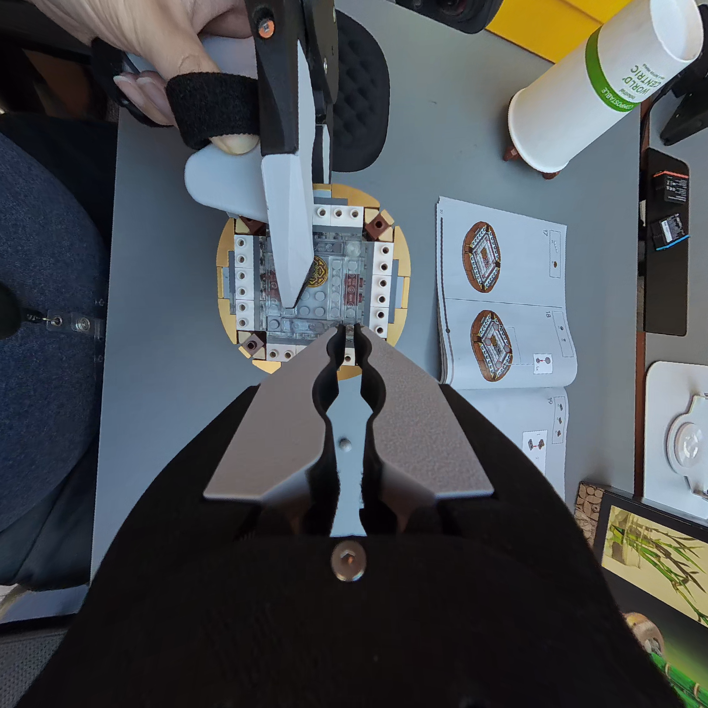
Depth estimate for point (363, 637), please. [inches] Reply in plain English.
From where the picture was taken, point (363, 637) is about 1.7 in away.
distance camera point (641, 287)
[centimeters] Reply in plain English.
Relative to the camera, point (641, 287) sits at a depth of 41.6 cm.
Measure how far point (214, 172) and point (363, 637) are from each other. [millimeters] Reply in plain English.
Measured point to point, point (214, 172) and point (363, 637) are 166 mm apart.
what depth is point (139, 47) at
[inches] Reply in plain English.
Point (139, 47) lies at roughly 4.6 in from the camera.
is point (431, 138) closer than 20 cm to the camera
no
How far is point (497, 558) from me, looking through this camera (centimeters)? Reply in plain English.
In camera coordinates, point (497, 558) has a depth of 5.0 cm.
